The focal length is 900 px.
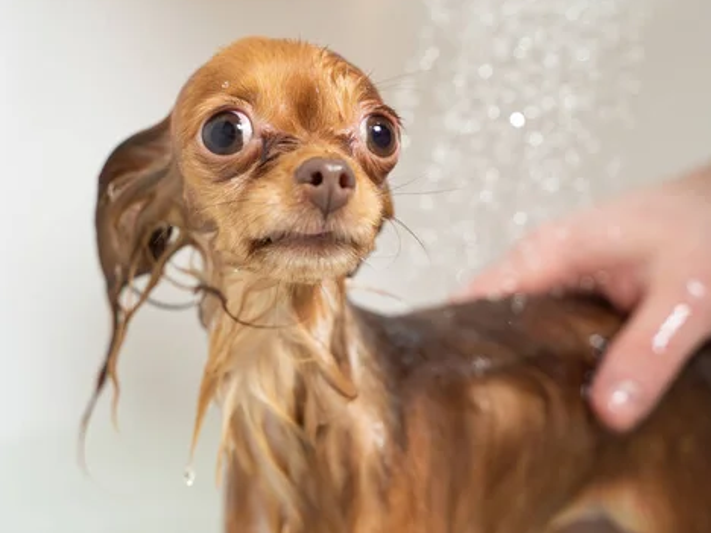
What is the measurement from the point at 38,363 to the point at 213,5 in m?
0.25

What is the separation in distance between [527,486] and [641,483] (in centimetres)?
7

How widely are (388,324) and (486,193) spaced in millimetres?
218

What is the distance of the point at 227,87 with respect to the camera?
0.29m

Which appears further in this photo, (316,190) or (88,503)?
(88,503)

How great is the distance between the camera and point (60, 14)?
600mm

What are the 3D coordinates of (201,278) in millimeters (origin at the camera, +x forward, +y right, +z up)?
(356, -60, -5)

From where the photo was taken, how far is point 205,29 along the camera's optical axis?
0.51 meters

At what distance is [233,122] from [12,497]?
0.38m

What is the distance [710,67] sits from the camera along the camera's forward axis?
29.4 inches

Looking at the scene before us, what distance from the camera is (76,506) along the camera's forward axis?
0.54 m

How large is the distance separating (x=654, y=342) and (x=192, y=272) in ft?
0.81

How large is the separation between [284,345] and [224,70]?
118mm

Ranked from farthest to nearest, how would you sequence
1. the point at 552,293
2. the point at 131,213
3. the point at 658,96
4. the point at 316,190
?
the point at 658,96 → the point at 552,293 → the point at 131,213 → the point at 316,190

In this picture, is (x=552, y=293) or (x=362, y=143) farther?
(x=552, y=293)

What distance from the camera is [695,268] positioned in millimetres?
512

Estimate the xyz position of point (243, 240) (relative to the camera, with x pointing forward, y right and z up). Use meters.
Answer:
(0.29, -0.04, 0.01)

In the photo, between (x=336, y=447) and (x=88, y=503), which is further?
(x=88, y=503)

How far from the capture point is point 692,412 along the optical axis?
1.52 feet

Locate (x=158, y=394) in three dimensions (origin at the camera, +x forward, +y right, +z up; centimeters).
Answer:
(47, -10, -7)

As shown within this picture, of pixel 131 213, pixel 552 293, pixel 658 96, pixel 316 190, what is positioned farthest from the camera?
pixel 658 96

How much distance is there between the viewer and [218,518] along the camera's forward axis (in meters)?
0.51

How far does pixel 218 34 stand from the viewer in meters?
0.48
